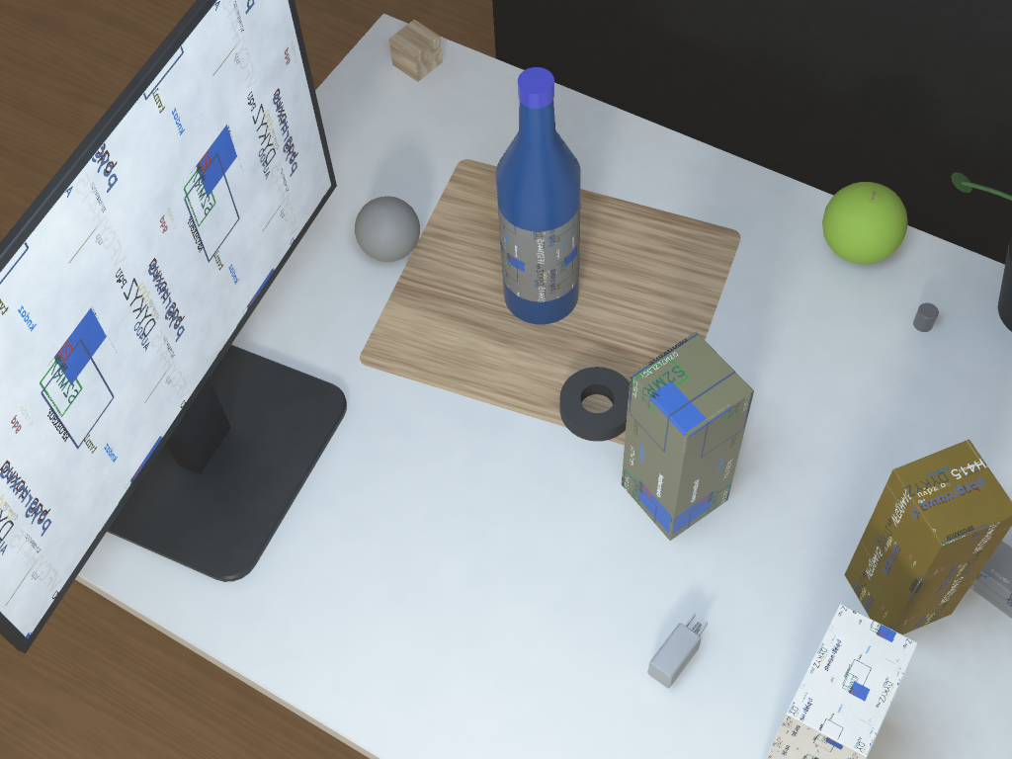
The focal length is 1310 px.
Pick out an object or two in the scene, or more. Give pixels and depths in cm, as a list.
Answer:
- box (844, 691): 93.5 cm

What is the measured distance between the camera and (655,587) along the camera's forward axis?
45.58 inches

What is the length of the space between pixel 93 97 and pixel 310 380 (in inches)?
52.05

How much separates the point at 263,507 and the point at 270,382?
0.439 feet

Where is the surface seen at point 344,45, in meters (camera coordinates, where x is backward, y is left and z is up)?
(-2.403, 0.296, 0.611)

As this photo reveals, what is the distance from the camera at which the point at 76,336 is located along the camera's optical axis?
0.937 metres

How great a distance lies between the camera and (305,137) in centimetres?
116.2

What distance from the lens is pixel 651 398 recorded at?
1034 mm

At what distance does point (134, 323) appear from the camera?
39.52 inches

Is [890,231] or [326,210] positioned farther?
[326,210]

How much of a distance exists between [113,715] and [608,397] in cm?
91.3

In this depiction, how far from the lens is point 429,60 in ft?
4.852

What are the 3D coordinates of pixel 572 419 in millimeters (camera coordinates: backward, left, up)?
(-1228, -62, -37)

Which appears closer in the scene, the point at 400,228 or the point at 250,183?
the point at 250,183

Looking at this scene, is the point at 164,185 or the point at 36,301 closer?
the point at 36,301

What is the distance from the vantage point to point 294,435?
4.071 feet

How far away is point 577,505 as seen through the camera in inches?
47.34

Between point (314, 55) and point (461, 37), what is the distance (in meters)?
0.269
